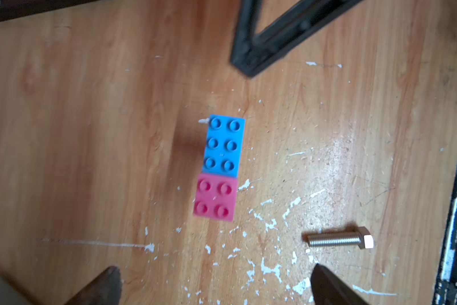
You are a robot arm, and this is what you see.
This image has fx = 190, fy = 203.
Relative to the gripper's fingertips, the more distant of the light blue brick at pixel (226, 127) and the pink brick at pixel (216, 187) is the light blue brick.
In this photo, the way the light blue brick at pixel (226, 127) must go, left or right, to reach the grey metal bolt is right.
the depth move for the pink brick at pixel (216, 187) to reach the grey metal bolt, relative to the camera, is farther
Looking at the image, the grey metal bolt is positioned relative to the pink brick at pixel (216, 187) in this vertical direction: down.
